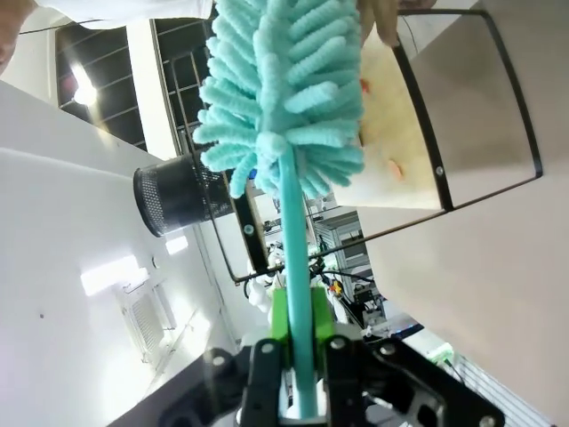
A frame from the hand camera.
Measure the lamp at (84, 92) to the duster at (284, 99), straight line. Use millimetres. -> 5229 millimetres
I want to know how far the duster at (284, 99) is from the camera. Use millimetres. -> 135 millimetres
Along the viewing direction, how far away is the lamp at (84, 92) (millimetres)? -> 3929 millimetres
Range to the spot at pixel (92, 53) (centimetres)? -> 487.3 centimetres
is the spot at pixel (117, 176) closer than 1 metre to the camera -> no
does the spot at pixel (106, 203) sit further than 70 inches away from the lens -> yes
